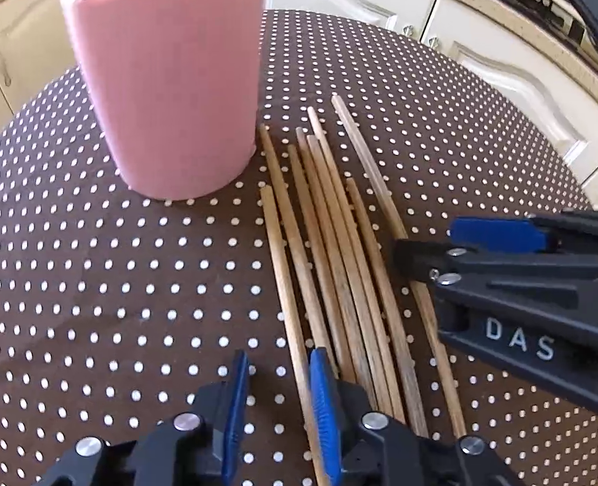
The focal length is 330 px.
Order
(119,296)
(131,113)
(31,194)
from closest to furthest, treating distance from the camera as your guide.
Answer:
1. (131,113)
2. (119,296)
3. (31,194)

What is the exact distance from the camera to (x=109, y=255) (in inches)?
5.84

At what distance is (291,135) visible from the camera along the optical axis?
0.199 meters

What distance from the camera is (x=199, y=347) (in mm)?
134

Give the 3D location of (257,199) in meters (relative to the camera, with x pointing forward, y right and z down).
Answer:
(0.174, -0.022, -0.024)

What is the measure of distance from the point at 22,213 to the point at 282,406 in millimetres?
198

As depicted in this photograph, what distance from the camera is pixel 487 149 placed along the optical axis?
0.778ft

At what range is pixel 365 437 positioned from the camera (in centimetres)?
6.8

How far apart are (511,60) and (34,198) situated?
65.5 cm

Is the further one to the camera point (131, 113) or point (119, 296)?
point (119, 296)

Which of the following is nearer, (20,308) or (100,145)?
(20,308)

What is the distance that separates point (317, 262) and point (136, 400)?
107 mm

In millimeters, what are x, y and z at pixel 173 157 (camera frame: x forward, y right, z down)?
(142, -59, -42)

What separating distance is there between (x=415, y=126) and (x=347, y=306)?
164 mm

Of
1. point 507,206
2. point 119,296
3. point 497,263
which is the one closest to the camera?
point 497,263

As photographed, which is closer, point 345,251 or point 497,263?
point 497,263

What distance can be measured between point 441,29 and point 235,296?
1.769 feet

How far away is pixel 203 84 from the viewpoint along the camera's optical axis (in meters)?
0.115

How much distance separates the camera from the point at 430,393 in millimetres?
135

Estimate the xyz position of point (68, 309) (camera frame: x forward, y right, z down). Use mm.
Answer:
(131, -116, 31)

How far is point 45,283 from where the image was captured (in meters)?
0.136

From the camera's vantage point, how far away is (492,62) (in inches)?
16.79

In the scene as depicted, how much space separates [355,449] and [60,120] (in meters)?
0.281
